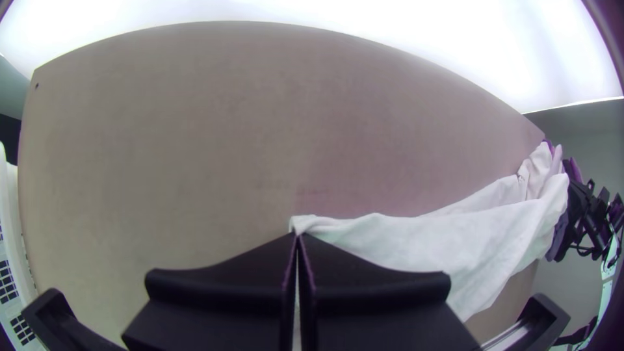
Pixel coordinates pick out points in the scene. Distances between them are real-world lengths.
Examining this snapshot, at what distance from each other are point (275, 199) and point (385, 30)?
0.22 meters

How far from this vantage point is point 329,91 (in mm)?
171

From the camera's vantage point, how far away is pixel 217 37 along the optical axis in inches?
5.81

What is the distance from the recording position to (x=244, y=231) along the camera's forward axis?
15.4cm

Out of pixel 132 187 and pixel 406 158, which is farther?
pixel 406 158

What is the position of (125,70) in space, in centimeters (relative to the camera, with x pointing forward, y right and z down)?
(12.8, -14.1, -9.0)

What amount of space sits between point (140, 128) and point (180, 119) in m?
0.03

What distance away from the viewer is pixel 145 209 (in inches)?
5.35

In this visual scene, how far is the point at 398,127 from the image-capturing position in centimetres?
18.7

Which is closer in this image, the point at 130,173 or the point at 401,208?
the point at 130,173

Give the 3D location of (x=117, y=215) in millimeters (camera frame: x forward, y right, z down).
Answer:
(129, -136, 27)

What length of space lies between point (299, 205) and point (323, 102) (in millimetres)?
83

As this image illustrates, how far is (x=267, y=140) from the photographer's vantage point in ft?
0.52

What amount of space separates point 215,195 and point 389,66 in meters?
0.20

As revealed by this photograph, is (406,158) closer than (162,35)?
No

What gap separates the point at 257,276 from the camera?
0.167ft

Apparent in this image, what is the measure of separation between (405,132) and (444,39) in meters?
0.20

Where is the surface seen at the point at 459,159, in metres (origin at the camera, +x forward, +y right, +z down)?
(0.213, 0.193, -0.024)

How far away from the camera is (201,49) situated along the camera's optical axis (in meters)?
0.14

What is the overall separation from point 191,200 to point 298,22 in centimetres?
17.8

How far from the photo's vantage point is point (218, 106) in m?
0.15
